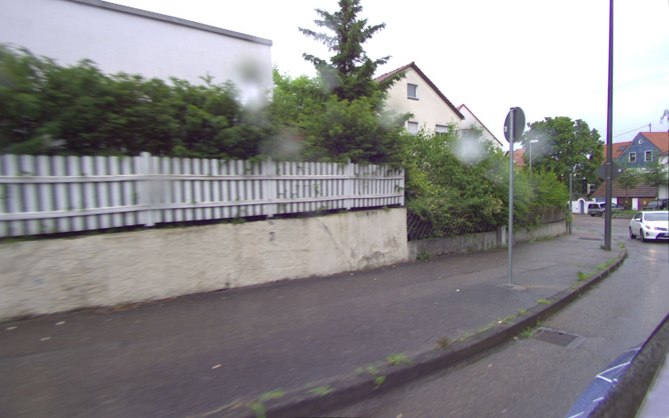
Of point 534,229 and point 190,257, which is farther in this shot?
point 534,229

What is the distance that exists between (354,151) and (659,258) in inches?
421

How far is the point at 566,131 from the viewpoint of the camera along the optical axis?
190ft

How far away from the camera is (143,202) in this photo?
4.54 m

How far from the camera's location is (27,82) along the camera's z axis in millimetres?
3748

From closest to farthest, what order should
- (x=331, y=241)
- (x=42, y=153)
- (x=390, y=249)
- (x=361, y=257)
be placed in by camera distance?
(x=42, y=153), (x=331, y=241), (x=361, y=257), (x=390, y=249)

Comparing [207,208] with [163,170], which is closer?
[163,170]

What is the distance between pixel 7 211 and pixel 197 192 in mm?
2012

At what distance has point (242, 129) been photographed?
5335 millimetres

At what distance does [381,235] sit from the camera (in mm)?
7499

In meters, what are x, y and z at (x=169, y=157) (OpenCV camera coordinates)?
(-2.19, -0.63, 4.72)

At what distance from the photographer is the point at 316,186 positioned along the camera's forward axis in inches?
249

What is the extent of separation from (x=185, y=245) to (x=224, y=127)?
175 cm

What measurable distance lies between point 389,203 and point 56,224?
615 centimetres

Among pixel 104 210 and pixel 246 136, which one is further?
pixel 246 136

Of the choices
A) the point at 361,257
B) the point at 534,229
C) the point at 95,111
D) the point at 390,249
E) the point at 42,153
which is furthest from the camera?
the point at 534,229

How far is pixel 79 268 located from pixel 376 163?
549cm

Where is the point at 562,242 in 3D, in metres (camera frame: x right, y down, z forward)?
(9.20, 1.42, 13.67)

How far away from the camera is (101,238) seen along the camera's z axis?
422cm

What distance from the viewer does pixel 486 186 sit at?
10.2 metres

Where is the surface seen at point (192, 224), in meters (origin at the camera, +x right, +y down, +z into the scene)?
(-1.96, 0.27, 4.93)

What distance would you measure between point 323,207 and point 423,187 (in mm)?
3814

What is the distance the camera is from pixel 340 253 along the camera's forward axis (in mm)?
6645
